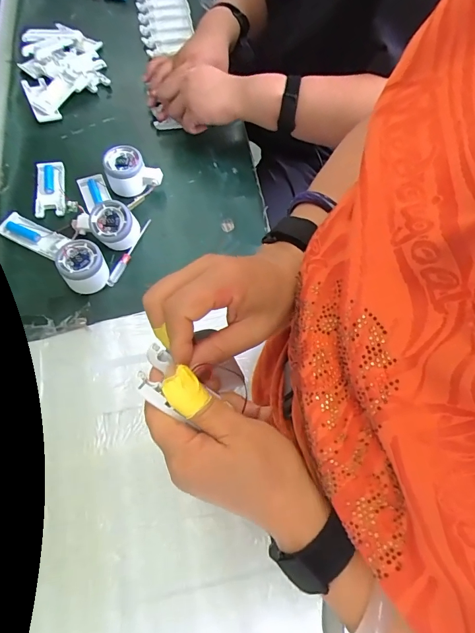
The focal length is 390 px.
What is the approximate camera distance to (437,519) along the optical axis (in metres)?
0.152

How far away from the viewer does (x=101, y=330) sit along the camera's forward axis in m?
0.504

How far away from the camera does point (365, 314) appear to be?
0.655 feet

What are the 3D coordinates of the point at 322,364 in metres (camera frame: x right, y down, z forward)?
(0.051, 0.029, 0.232)

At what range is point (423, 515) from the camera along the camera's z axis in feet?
0.512

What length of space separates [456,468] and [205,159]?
23.77 inches

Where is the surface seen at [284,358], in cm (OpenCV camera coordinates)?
(4.4, 3.9, 36.7)

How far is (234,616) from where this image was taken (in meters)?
0.397

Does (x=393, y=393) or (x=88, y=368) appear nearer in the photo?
(x=393, y=393)

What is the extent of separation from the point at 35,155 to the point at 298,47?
0.492m

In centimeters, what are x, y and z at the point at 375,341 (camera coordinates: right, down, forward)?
(6.9, 1.3, 19.5)

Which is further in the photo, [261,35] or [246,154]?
[261,35]

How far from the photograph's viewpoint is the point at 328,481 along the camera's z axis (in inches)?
8.05

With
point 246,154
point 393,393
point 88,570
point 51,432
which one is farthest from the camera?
point 246,154

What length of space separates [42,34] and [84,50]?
7.4 cm

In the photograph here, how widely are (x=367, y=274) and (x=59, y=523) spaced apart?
1.349 ft

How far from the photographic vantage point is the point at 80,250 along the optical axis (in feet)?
1.692

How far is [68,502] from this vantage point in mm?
423

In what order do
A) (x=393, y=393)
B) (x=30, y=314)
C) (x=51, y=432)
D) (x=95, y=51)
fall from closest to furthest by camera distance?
(x=393, y=393), (x=51, y=432), (x=30, y=314), (x=95, y=51)

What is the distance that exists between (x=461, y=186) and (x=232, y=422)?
0.169 meters

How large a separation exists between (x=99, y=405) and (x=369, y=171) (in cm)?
39.7

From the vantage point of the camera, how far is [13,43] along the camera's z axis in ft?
2.293

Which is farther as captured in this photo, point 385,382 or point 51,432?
point 51,432
